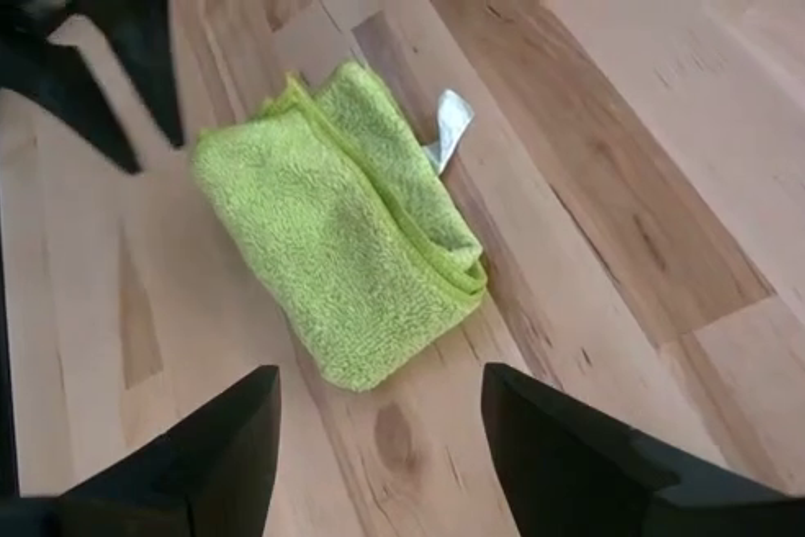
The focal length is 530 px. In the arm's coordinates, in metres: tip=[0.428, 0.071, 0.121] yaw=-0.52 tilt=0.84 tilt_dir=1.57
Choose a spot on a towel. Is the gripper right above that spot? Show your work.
Towel: at (344, 213)
Where the gripper would land: (513, 434)
Error right in the image ~ -0.050 m
Error up in the image ~ 0.089 m
Image right, in the arm's axes = (cos(yaw), sin(yaw)) = (cos(-0.52), sin(-0.52)) = (0.868, -0.497)
Image up, in the arm's axes = (-sin(yaw), cos(yaw)) = (0.497, 0.868)
Move = error right * image right + error up * image up = -0.050 * (0.868, -0.497) + 0.089 * (0.497, 0.868) = (0.001, 0.102) m
Target = tip + move = (0.428, 0.071) + (0.001, 0.102) = (0.429, 0.173) m
Length of the move = sqrt(0.001**2 + 0.102**2) = 0.102 m
Lined up (within 0.02 m)? 0.102 >= 0.02, so no
